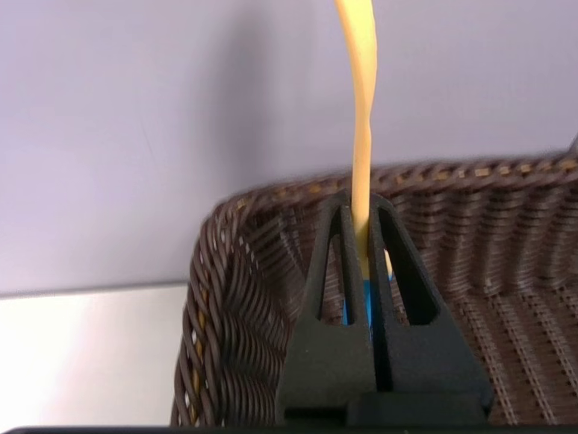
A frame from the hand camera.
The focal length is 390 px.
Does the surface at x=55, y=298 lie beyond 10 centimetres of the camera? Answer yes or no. yes
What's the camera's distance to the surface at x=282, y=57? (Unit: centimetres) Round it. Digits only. 14
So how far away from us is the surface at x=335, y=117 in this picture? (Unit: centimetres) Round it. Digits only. 16
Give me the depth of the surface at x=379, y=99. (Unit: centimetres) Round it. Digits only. 15
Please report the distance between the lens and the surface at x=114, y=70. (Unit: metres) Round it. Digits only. 0.14
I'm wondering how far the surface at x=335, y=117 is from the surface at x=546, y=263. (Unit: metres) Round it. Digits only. 0.17
